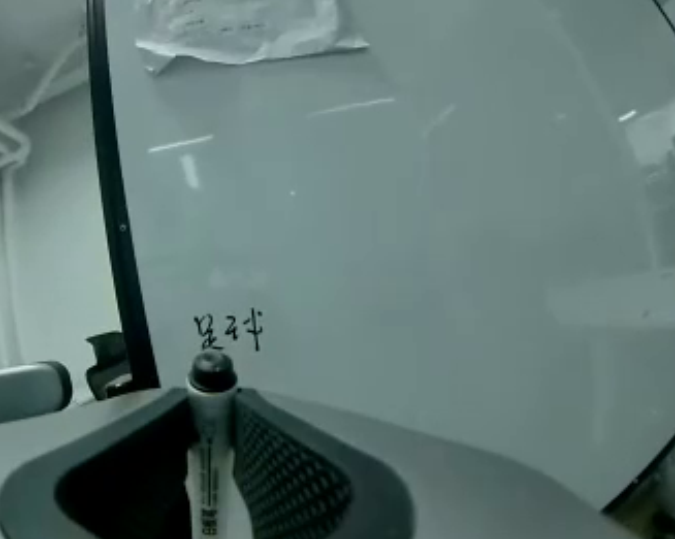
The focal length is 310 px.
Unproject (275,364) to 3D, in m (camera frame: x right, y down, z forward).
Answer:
(-0.041, 0.067, 0.216)

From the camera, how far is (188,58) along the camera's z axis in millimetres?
212

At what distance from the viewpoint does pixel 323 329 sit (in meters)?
0.226

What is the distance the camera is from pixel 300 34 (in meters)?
0.238

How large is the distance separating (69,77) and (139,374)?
299.3cm

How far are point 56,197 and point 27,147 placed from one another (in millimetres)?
528

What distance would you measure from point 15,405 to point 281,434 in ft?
0.353

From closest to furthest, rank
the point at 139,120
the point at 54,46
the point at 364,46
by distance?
1. the point at 139,120
2. the point at 364,46
3. the point at 54,46

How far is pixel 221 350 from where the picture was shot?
0.206 metres

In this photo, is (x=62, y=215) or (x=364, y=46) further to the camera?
(x=62, y=215)

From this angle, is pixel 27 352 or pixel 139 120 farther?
pixel 27 352

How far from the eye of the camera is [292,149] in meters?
0.229

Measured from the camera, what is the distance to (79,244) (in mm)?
1775

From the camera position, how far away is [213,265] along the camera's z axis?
0.208m

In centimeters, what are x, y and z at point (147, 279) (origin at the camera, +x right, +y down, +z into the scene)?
(-13.4, 1.0, 19.5)

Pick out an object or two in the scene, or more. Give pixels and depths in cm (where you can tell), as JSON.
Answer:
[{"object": "marker", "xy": [207, 492]}, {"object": "little handwriting", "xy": [228, 329], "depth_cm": 20.9}]

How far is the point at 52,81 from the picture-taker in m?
1.562

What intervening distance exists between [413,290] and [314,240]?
8.3cm
